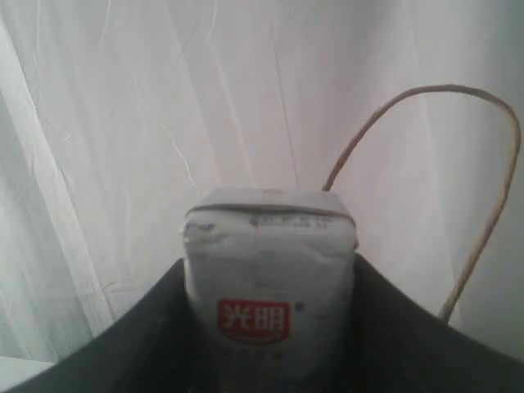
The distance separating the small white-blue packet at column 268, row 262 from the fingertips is 3.4 centimeters.
